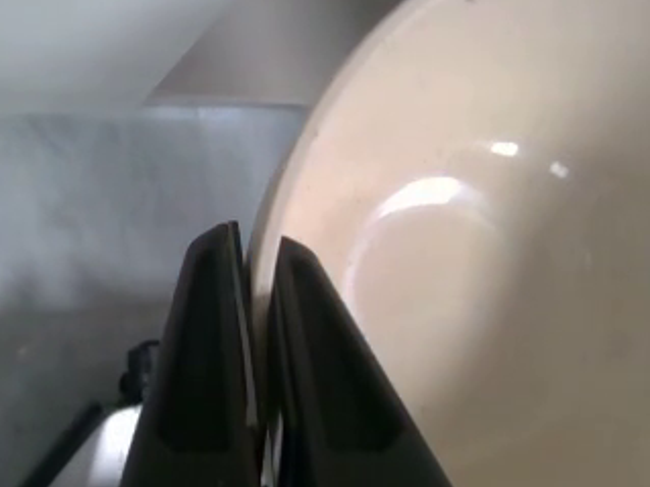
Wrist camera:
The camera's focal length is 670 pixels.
far object the surface at (66, 39) vs the surface at (298, 294): the surface at (66, 39)
the surface at (288, 292) depth estimate: 99 millimeters
the surface at (66, 39)–the surface at (596, 170) distance: 454 millimeters
Distance (the surface at (298, 294), the surface at (428, 78)): 66 millimeters
the surface at (596, 170) z distance from camera: 175 millimeters
